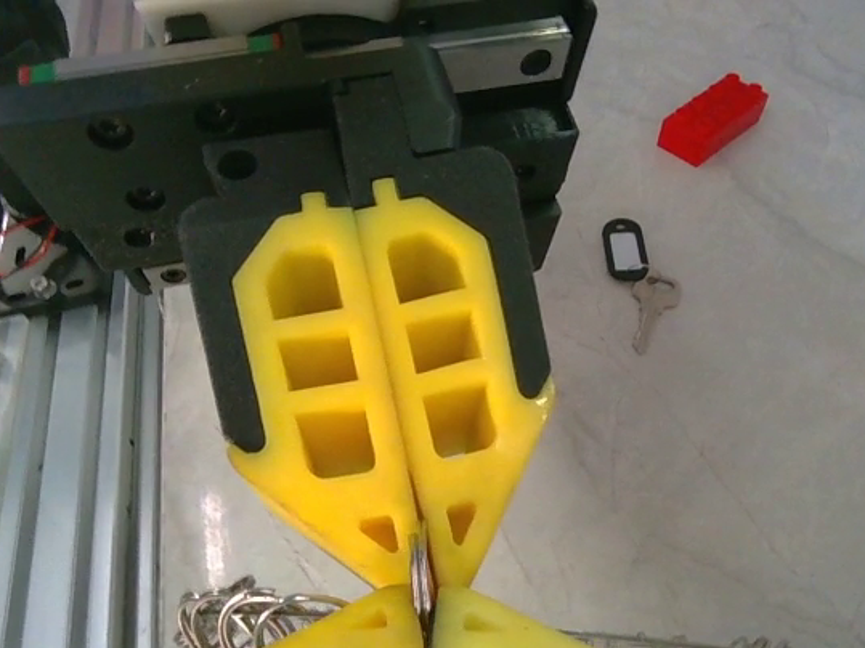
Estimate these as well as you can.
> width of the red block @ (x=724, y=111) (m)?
Roughly 0.036 m.
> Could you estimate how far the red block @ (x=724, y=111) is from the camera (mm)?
Roughly 384 mm.
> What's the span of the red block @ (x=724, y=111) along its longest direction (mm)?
Roughly 68 mm.
